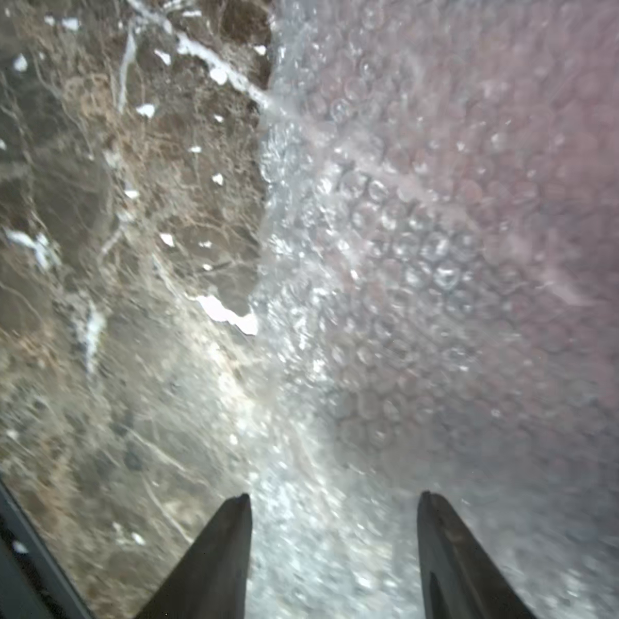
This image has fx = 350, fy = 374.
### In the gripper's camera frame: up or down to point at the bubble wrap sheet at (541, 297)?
up

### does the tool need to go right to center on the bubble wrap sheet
yes

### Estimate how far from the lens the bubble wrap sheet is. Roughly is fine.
about 13 centimeters

